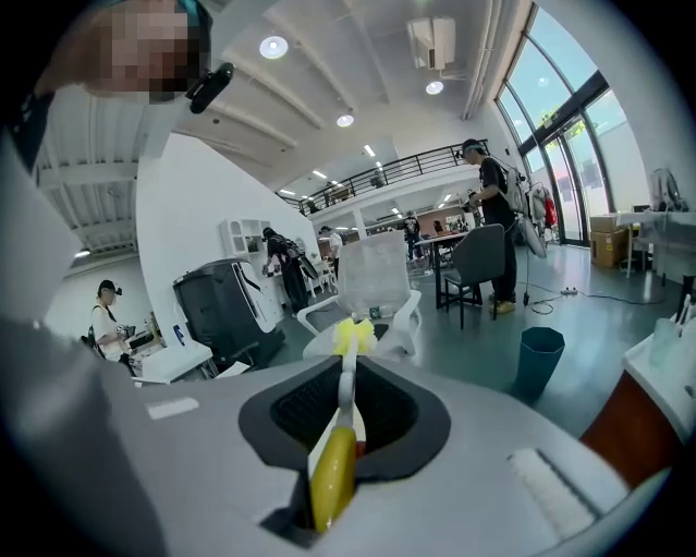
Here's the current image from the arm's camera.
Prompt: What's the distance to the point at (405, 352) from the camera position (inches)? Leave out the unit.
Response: 24.1

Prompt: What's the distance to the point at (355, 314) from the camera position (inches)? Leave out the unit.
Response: 36.0

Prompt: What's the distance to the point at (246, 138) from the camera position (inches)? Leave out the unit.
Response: 164.2

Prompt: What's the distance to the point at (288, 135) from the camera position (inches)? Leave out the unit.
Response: 194.0

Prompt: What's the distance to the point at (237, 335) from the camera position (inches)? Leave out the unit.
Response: 47.7

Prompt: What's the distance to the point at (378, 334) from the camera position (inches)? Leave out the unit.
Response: 26.8

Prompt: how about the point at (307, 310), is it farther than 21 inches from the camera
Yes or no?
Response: yes

